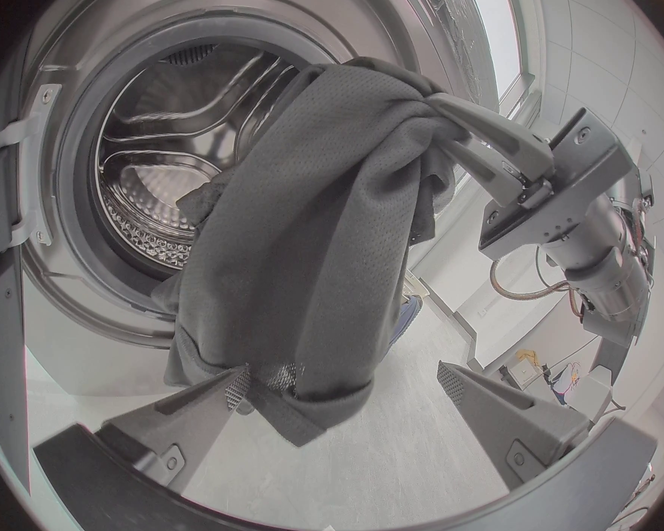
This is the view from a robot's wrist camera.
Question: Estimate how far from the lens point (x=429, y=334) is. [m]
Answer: 1.41 meters

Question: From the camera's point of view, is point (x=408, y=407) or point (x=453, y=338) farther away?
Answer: point (x=453, y=338)

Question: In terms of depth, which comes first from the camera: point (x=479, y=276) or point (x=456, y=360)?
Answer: point (x=456, y=360)

